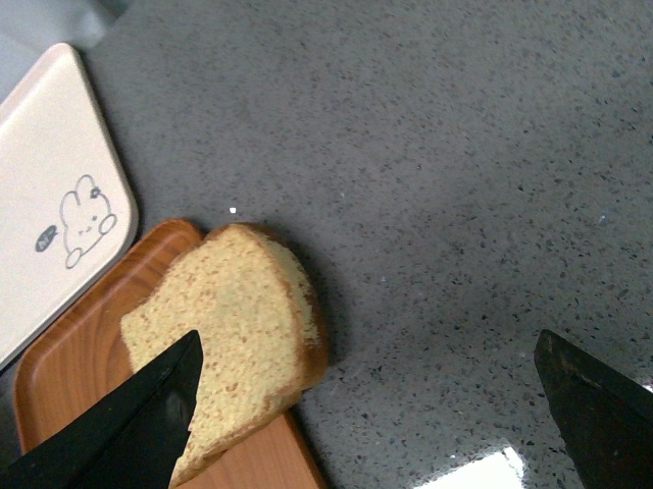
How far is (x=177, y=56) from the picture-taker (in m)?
0.344

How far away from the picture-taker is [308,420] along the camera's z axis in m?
0.224

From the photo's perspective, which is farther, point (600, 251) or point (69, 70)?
point (69, 70)

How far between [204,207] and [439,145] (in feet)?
0.550

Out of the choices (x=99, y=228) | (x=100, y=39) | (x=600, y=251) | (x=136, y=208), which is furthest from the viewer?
(x=100, y=39)

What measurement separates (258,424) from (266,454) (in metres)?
0.039

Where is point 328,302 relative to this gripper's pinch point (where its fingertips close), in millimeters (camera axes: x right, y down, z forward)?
(-7, 8, 133)

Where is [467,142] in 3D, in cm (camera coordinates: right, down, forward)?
(7.5, -5.7, 21.6)

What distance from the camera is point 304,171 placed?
26.0 cm

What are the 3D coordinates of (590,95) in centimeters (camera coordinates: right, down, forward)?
(12.7, -7.4, 19.4)

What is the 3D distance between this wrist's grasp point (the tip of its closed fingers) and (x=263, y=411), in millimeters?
120

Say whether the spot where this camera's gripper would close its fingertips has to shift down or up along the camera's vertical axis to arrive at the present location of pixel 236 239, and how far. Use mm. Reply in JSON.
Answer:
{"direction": "up", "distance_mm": 28}

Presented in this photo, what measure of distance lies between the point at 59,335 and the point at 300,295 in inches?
9.77

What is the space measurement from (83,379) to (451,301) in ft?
0.928

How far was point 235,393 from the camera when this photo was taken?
21.0cm

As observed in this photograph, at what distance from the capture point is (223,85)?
0.310 meters

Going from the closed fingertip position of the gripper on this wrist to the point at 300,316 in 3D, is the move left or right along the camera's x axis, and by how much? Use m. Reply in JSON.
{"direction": "left", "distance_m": 0.020}

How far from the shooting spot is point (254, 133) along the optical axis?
0.285 meters

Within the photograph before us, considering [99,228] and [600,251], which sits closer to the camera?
[600,251]

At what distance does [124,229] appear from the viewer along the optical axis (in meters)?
0.308

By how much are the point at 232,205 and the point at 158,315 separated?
0.087 metres

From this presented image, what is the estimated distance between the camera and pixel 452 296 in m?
0.203

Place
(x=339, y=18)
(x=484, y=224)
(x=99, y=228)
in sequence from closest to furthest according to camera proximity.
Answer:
(x=484, y=224) < (x=339, y=18) < (x=99, y=228)

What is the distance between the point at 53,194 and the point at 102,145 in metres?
0.074

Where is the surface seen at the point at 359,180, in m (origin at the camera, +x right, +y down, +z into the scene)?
(0.019, -0.040, 0.240)

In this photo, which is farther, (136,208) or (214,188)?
(136,208)

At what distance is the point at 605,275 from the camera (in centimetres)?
17.7
